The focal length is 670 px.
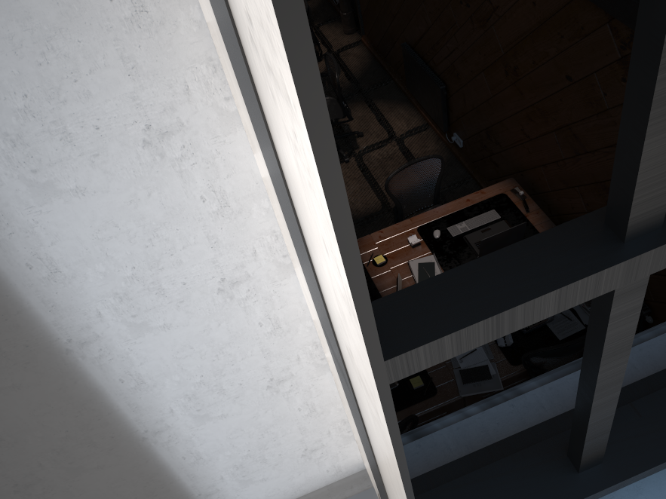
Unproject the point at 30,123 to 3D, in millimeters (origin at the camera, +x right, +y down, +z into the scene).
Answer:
(-410, -170, 897)

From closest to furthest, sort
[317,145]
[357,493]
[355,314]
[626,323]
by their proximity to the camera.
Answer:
[355,314]
[317,145]
[626,323]
[357,493]

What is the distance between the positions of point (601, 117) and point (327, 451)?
3.49 m

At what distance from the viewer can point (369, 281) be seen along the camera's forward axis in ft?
17.9

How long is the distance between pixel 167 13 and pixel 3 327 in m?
0.61

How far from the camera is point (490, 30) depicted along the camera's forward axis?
18.0ft

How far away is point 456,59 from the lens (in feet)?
21.1

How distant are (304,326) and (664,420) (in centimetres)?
89

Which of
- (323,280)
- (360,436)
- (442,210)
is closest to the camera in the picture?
(323,280)

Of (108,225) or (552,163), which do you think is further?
(552,163)

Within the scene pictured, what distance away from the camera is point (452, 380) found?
4.73 meters

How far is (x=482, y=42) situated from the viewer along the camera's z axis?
572 centimetres

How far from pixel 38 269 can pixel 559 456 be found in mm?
1209

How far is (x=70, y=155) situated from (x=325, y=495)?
4.51 ft

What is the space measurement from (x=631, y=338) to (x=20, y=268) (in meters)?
1.03

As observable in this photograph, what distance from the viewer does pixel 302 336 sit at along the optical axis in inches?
55.9

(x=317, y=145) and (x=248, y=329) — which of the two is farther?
(x=248, y=329)

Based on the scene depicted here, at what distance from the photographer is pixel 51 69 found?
86cm

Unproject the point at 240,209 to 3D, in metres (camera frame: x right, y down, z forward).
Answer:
(-0.16, -0.07, 1.12)

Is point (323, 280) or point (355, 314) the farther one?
point (323, 280)

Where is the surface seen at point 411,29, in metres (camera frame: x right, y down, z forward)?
(0.85, -2.41, 7.29)

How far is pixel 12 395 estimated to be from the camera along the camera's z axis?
4.06ft

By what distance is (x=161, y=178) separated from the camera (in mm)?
1027
